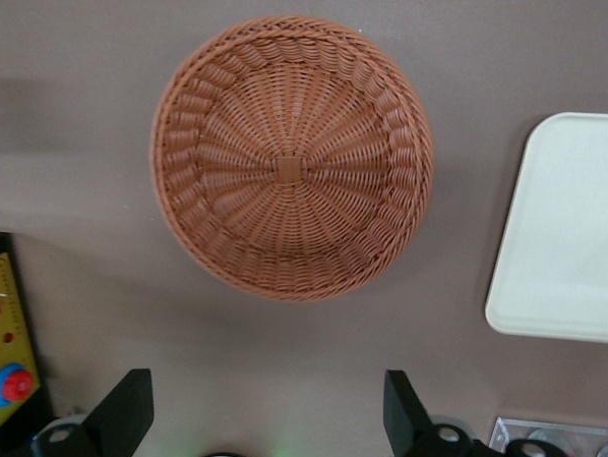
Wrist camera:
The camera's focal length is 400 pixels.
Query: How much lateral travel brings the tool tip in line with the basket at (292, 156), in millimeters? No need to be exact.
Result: 4 mm to the right.
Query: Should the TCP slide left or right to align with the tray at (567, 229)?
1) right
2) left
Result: 1) right
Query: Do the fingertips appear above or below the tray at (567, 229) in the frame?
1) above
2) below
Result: 2) below
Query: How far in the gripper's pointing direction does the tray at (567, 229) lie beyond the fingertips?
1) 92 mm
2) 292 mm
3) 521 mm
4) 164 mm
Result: 2) 292 mm
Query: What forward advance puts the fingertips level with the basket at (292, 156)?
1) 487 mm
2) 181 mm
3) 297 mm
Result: 3) 297 mm
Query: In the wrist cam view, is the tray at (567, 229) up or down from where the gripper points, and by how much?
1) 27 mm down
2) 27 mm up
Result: 2) 27 mm up
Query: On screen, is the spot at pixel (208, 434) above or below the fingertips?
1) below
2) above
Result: 1) below
